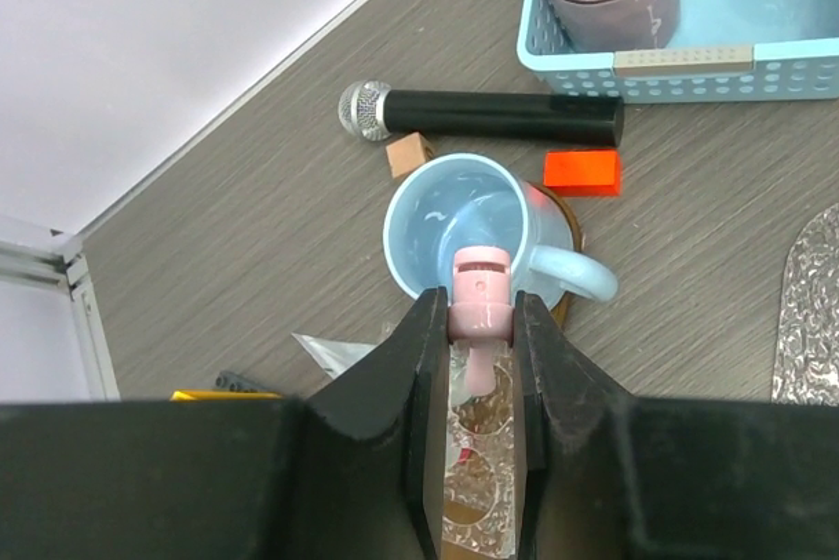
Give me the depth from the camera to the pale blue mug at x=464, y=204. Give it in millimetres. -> 417 millimetres.
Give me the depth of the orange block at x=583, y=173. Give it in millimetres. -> 414 millimetres.
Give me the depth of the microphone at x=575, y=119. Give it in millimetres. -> 420 millimetres.
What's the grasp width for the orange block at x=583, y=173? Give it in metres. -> 0.031 metres.
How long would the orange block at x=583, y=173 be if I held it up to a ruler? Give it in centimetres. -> 5.3 centimetres.
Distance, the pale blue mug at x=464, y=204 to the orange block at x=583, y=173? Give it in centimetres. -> 8.5 centimetres.
